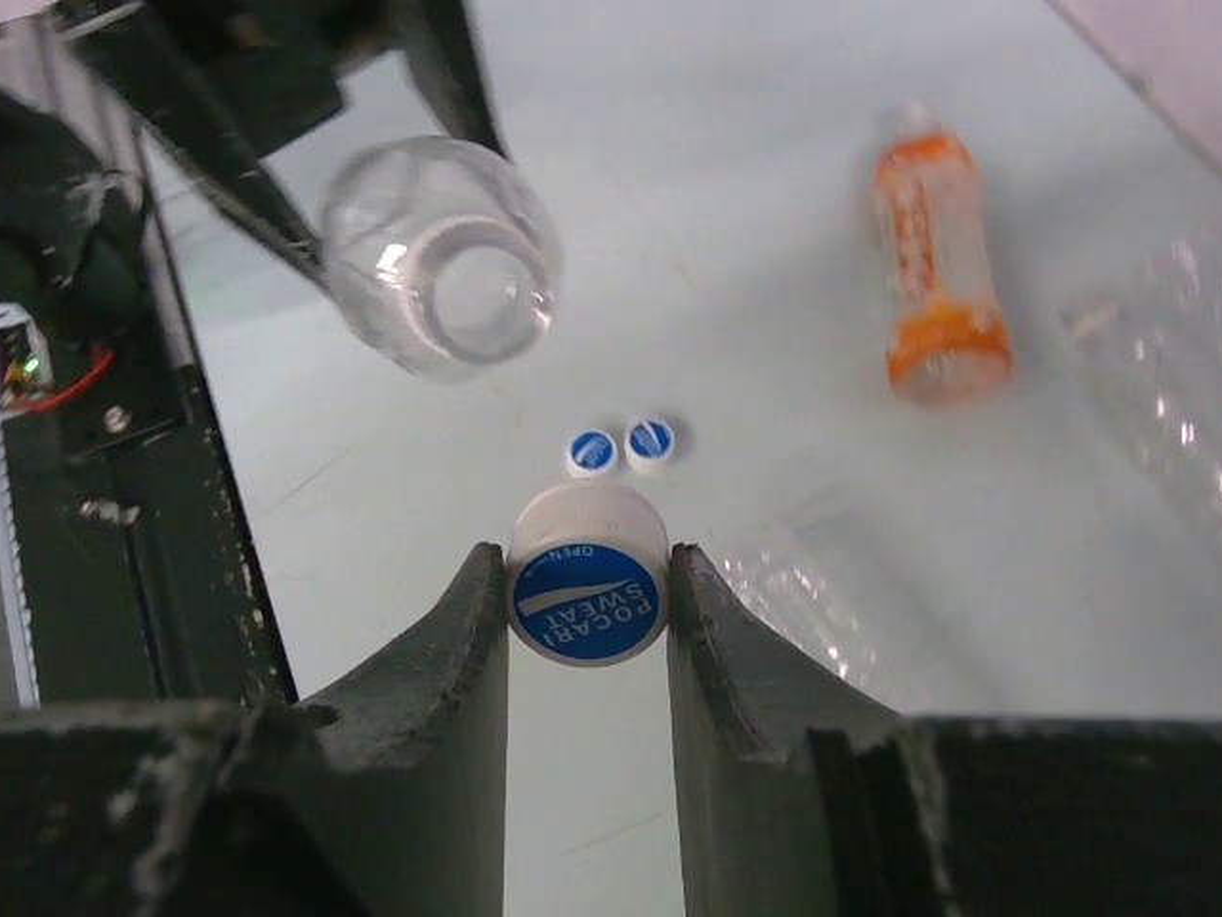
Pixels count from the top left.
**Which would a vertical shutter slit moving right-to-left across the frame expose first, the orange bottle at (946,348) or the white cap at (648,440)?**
the orange bottle

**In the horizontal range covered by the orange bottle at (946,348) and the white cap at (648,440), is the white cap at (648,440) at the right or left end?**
left

